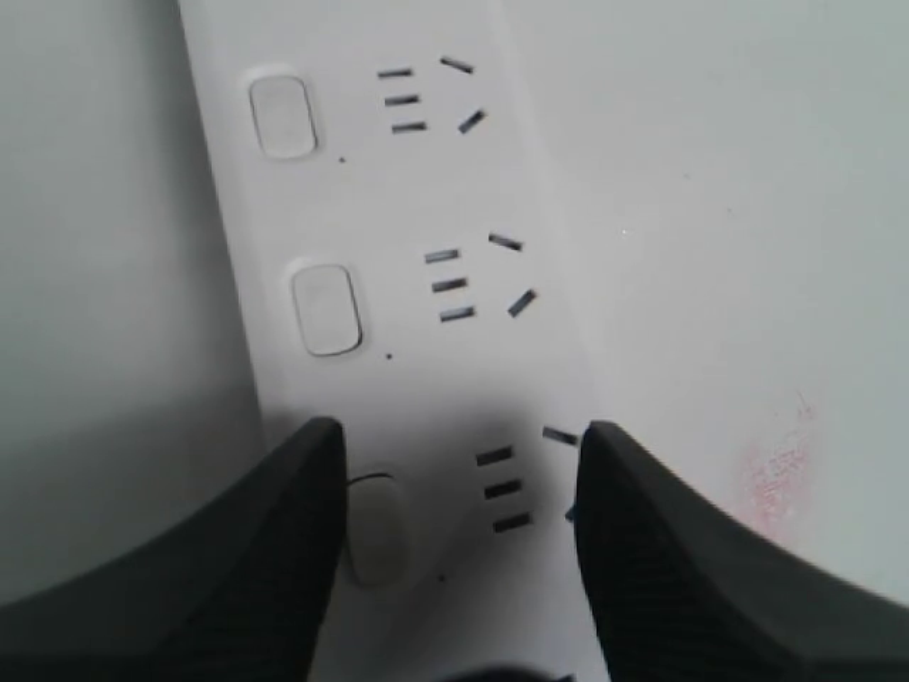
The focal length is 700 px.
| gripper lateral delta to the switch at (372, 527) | left by 16 millimeters |
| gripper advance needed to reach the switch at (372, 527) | 6 millimeters |
